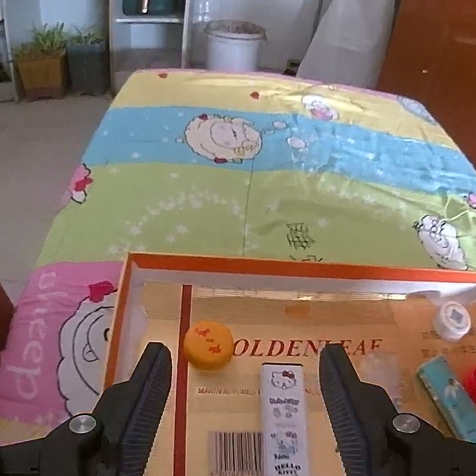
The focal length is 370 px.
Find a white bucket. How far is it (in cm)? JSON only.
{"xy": [234, 44], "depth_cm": 145.8}
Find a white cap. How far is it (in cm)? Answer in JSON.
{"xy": [452, 320], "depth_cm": 24.7}
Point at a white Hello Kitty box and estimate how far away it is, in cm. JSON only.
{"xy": [285, 428], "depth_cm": 18.4}
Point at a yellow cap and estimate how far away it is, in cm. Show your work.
Position in the image: (208, 344)
Endpoints: (182, 345), (234, 345)
Size in the image = 234 - 182 = 52 px
True size ≈ 3.1 cm
Depth = focal length · true size / size in the image = 370 · 3.1 / 52 = 22.1 cm
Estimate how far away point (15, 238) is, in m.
0.932
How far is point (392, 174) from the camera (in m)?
0.392
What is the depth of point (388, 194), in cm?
35.9
